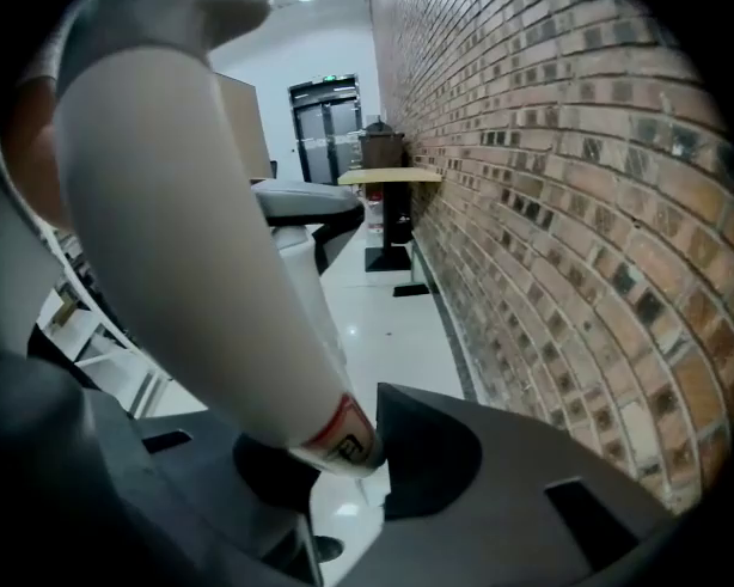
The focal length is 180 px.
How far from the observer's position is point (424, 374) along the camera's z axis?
0.80 meters

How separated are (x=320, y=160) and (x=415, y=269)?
503.0 centimetres

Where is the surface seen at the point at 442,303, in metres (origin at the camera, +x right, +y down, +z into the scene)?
(0.449, 0.056, 1.025)

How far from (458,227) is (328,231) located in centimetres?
86.4

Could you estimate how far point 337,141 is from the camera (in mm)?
4132

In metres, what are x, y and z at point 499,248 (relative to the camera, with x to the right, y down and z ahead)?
(0.434, -0.149, 0.512)

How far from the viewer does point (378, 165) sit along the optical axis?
4.860 ft

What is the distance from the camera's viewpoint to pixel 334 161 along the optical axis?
4484 millimetres

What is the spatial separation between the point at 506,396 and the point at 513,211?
22.35 inches

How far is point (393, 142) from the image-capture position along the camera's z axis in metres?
1.35

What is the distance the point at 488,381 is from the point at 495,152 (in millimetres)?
796

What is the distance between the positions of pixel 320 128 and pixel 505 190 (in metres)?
5.73

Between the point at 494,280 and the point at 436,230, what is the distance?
2.097ft

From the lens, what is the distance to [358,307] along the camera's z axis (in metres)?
1.16

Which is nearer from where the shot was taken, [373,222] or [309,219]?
[309,219]

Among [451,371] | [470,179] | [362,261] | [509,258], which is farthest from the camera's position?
[362,261]

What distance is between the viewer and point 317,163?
176.50 inches

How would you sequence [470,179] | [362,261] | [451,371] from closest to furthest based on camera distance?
[470,179] < [451,371] < [362,261]

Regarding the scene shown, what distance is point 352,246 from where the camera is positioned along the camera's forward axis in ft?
5.89

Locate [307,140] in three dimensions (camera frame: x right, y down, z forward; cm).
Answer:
(-163.8, -435.3, 406.0)

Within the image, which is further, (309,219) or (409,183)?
(409,183)

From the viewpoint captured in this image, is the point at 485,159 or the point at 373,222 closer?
the point at 485,159

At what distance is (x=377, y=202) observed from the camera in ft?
4.99
